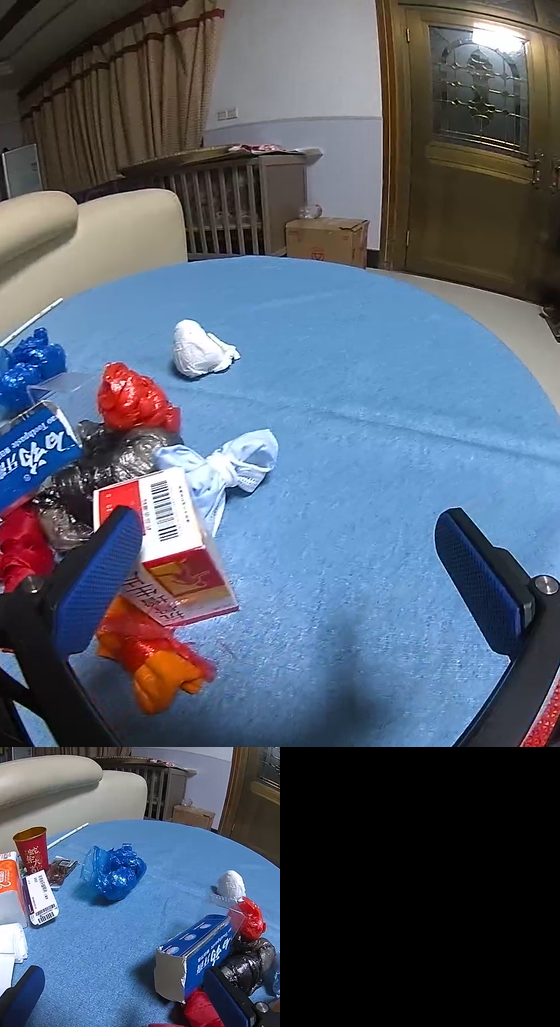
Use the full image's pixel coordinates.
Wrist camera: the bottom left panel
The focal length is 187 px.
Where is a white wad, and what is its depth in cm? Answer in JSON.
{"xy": [232, 885], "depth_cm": 28.4}
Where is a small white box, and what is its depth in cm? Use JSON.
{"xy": [40, 896], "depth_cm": 27.0}
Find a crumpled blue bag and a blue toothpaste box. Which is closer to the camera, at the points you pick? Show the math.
Crumpled blue bag: at (114, 871), depth ≈ 26.9 cm
Blue toothpaste box: at (196, 948), depth ≈ 14.8 cm
Depths: 14.8 < 26.9
Closer to the camera: blue toothpaste box
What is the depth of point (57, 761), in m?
0.360
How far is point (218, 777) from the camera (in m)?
1.617
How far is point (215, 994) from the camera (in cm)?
8.8
